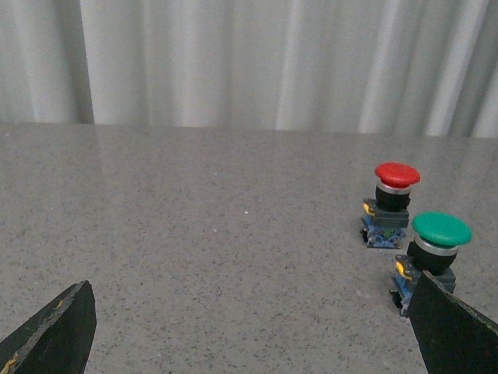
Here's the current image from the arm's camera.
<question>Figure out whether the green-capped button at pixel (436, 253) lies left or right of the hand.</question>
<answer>Right</answer>
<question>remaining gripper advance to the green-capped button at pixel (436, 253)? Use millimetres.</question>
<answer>~144 millimetres</answer>
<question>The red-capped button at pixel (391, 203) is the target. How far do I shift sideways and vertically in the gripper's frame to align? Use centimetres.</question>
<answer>15.7 centimetres to the right; 10.9 centimetres down</answer>
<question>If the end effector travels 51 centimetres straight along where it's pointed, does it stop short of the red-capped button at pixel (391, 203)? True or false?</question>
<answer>False</answer>
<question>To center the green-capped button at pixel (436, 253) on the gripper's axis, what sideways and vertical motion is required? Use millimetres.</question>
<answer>149 millimetres to the right; 96 millimetres down</answer>
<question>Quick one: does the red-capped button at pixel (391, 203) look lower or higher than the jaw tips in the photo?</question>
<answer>Higher</answer>
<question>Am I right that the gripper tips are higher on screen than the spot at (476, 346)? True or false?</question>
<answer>True</answer>
